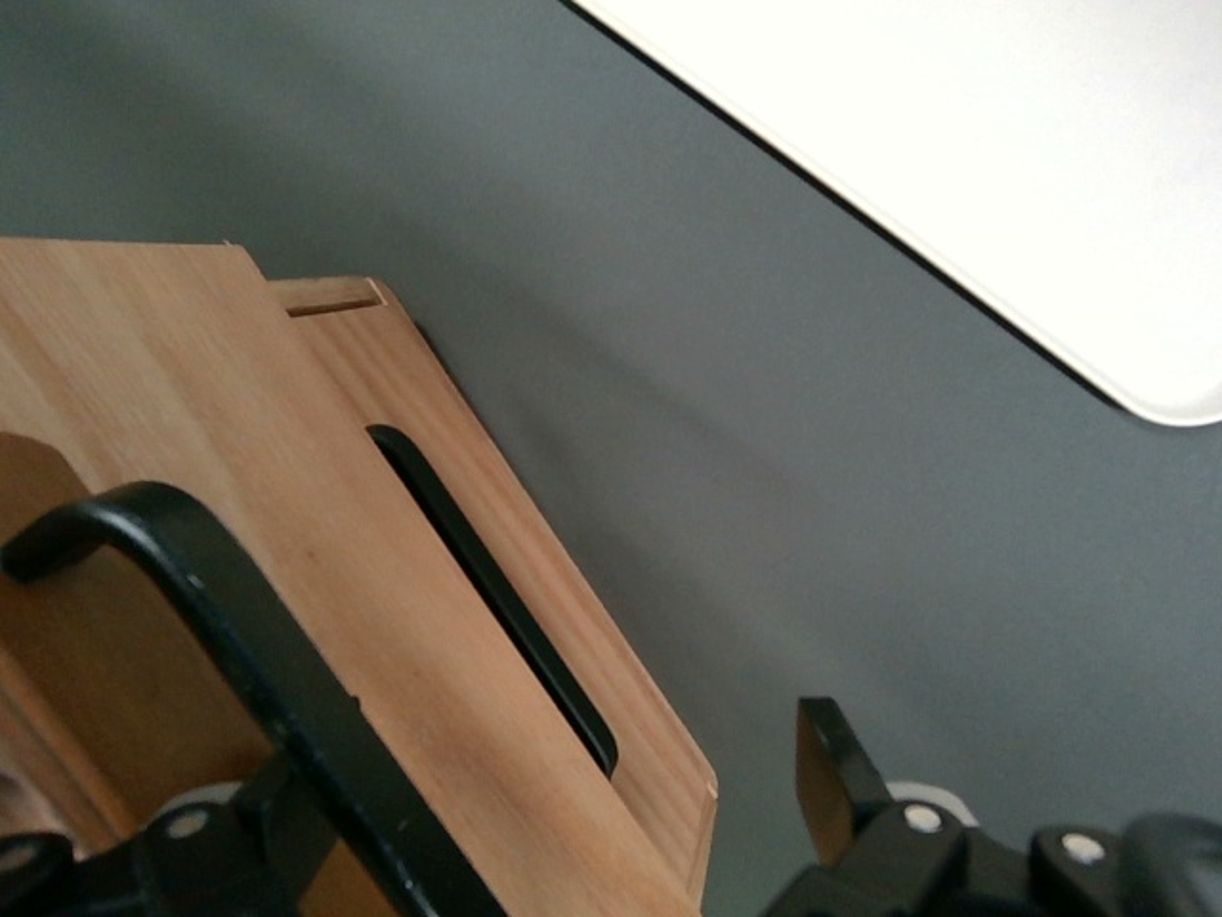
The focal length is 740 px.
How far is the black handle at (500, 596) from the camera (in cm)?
28.0
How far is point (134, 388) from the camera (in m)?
0.161
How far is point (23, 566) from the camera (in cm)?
11.9
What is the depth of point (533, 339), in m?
0.379
